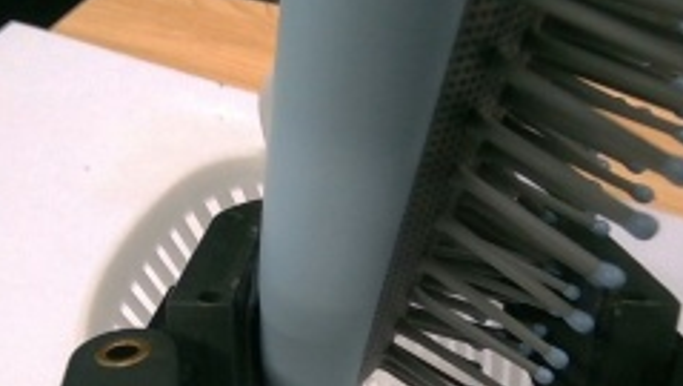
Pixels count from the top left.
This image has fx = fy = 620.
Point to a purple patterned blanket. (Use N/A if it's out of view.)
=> N/A
Which has the lower depth value, the surface at (92,15) or the hairbrush @ (390,107)? (Use N/A if it's out of view.)
=> hairbrush @ (390,107)
From where this photo was taken, how far away is the surface at (127,67) in cm? Round it.
=> 39
